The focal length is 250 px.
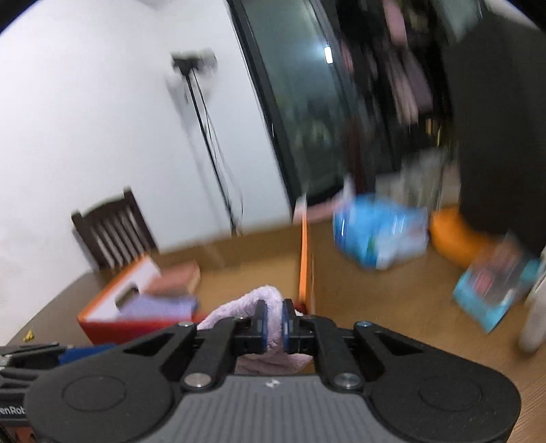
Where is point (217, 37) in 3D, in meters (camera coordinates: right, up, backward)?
(-0.411, 1.539, -1.352)

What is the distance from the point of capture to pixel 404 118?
2311mm

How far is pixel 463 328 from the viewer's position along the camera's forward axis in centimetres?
18.5

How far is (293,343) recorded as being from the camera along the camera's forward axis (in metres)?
0.094

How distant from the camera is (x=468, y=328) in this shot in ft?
0.597

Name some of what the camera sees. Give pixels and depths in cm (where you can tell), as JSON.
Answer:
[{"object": "chair", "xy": [113, 232], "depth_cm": 92.2}, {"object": "fluffy lilac cloth", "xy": [249, 303]}]

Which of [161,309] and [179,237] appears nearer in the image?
[161,309]

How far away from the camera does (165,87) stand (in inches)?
57.13

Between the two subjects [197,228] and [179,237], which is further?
[197,228]

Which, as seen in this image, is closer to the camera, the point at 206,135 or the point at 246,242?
the point at 246,242

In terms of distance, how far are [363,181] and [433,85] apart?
206.2 cm

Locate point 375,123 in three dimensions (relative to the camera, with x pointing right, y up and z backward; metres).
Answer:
(1.340, 1.631, -2.878)

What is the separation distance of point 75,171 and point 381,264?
111.9 cm

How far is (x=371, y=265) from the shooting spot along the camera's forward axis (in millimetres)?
336

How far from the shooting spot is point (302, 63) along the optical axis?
148.1 centimetres

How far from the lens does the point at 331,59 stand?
4.634 ft

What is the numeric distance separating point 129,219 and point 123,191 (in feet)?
0.521

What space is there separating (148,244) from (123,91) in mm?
906
